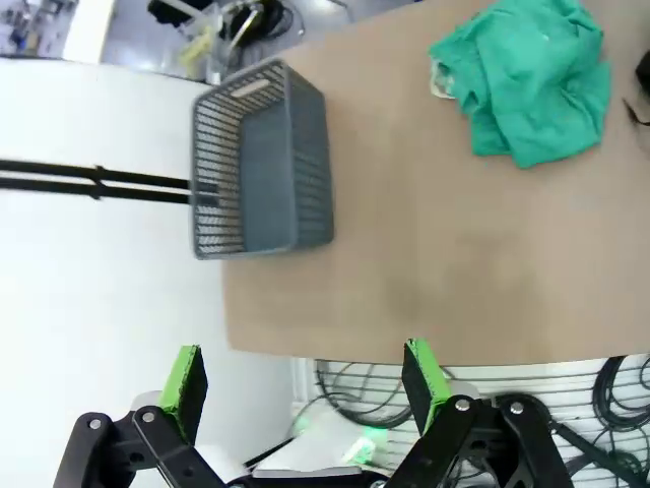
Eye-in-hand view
Guess how far point <281, 348> is from the lens. [millimeters] Return JSON.
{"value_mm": 669}

How far into the scene is point <587, 197>, counting from the camera (millimeters)? Return JSON.
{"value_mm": 408}

From the camera's point of view, how much farther is point <208, 64> than point <355, 124> (millimeters)? Return JSON.
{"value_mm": 1380}

Find the distance between point <564, 260> and the camera. [millimeters] Return JSON.
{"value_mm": 428}

i need the depth for point <604, 122>
[millimeters] Return JSON.
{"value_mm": 386}

please estimate depth for point <597, 426>
[millimeters] Return JSON.
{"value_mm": 486}

